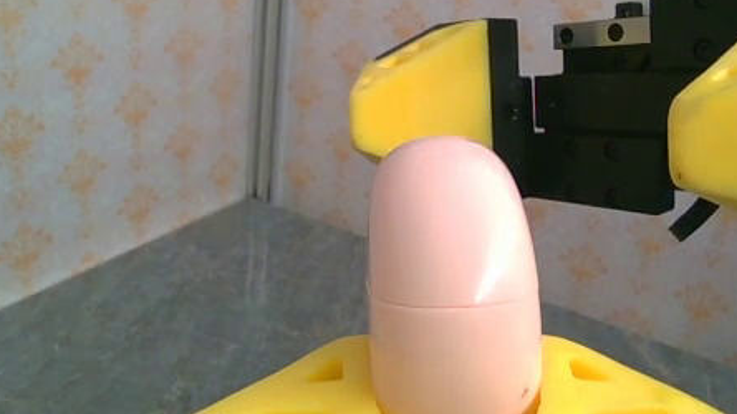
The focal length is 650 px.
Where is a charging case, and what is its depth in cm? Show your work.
Position in the image: (452, 318)
Opposite edges: (370, 320), (540, 320)
Size in the image = 540 - 370 = 170 px
Actual size ≈ 1.9 cm
Depth = focal length × actual size / size in the image = 650 × 1.9 / 170 = 7.3 cm
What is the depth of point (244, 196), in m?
0.966
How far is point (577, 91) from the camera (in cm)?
21.8
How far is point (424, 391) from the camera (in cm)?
6.7
